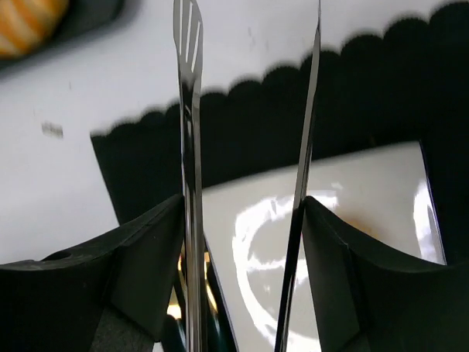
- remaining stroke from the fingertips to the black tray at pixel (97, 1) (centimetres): 25.7
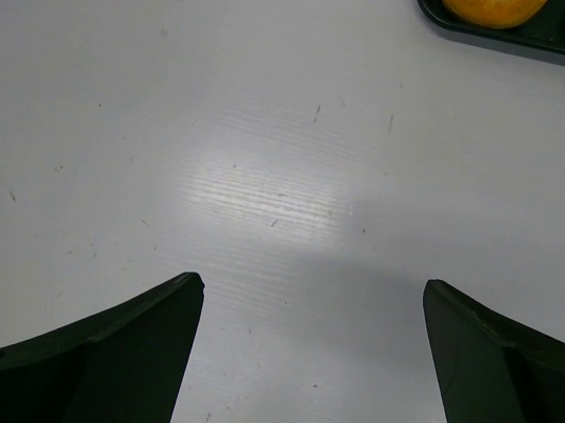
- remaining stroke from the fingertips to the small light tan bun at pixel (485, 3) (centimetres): 25.9
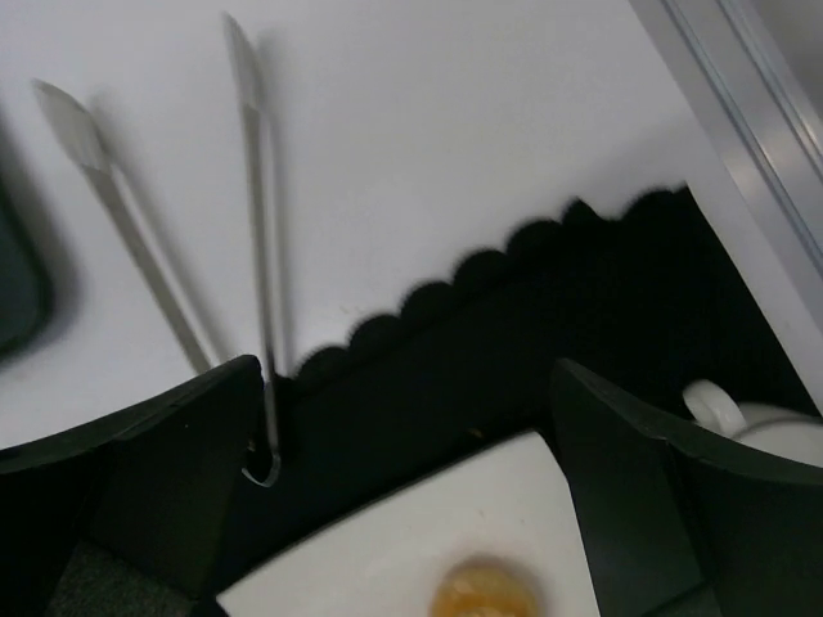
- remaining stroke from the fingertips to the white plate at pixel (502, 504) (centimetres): 1.3
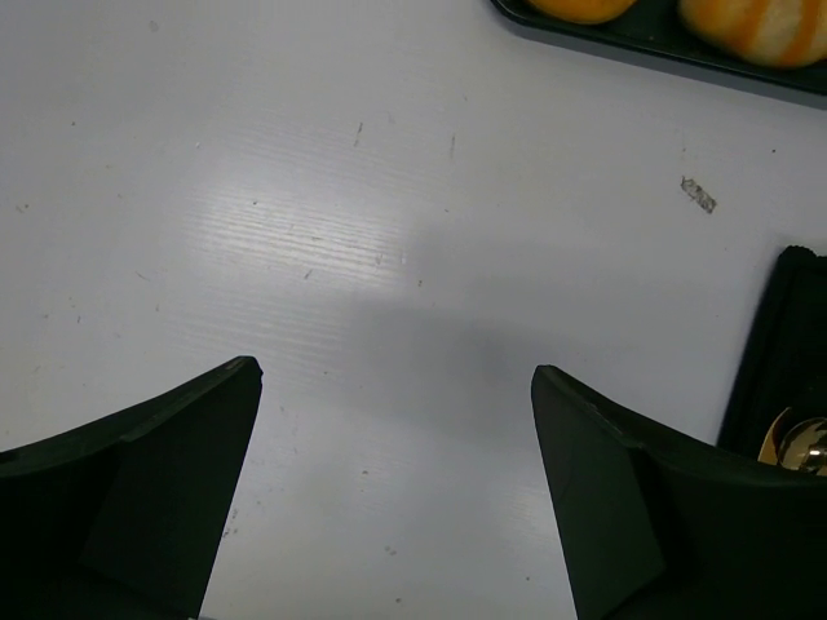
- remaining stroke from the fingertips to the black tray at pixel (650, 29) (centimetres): 27.7
